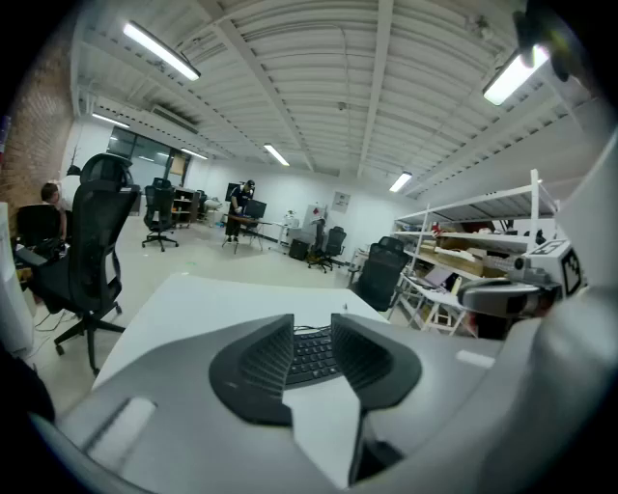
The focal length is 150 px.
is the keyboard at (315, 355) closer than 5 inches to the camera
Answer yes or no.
No
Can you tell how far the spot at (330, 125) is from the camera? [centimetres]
228.6 centimetres
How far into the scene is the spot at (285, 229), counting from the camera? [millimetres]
4878 millimetres
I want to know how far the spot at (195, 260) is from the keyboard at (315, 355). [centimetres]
259.7 centimetres
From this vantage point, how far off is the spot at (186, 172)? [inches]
198.4 inches
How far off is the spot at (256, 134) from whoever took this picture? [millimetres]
3150 millimetres
